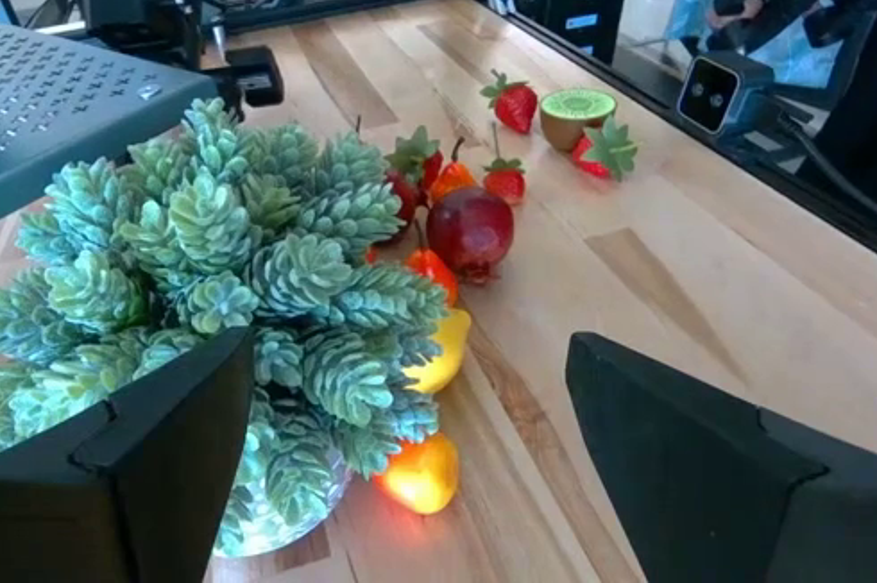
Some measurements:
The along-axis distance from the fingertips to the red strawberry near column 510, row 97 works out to 37.1 cm.
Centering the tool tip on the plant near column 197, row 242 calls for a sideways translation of 5.1 cm left.
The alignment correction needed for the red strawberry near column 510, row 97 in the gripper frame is 10.5 cm right and 2.6 cm up.
